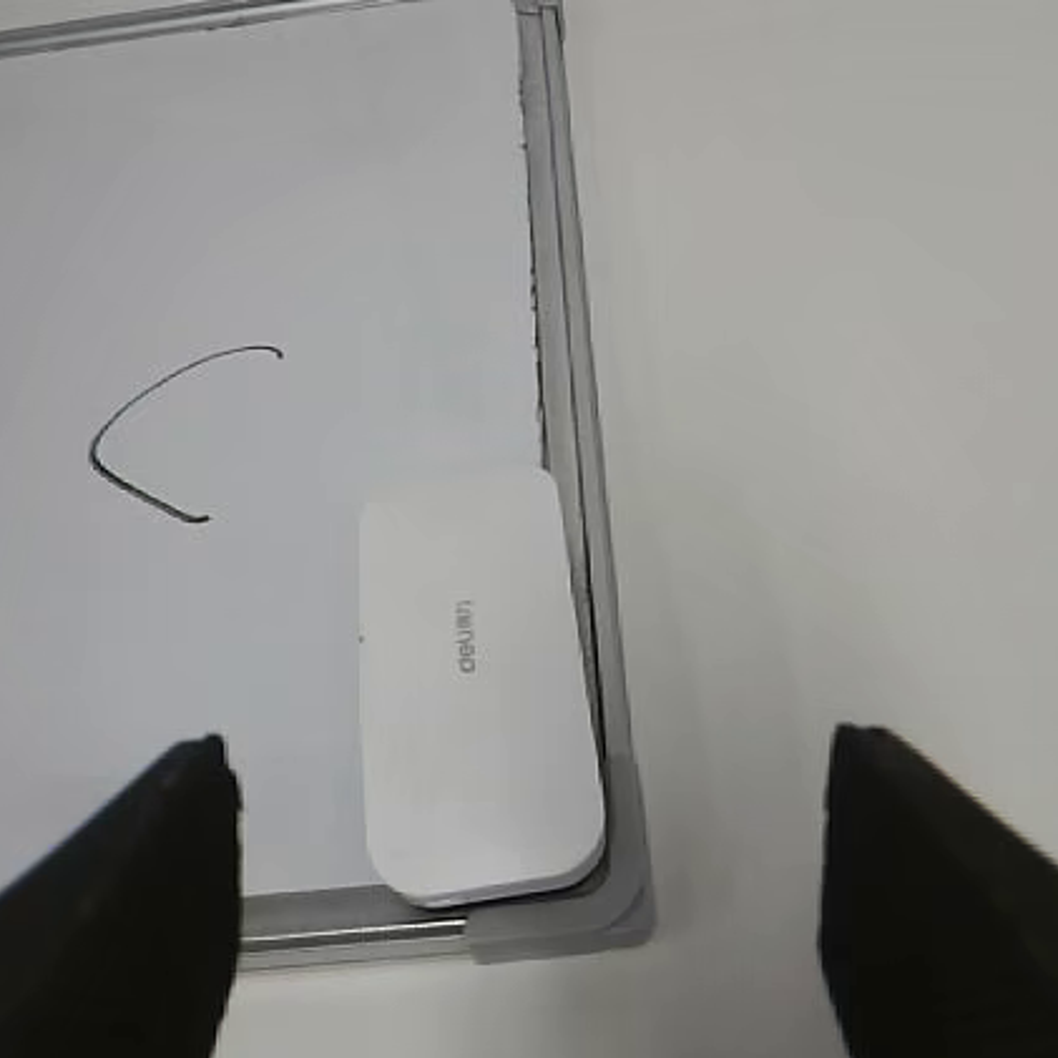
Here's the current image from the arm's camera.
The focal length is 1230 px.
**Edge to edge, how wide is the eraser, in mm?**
About 63 millimetres

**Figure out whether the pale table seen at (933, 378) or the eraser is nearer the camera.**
The eraser

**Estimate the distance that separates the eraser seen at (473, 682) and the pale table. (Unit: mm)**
About 197 millimetres

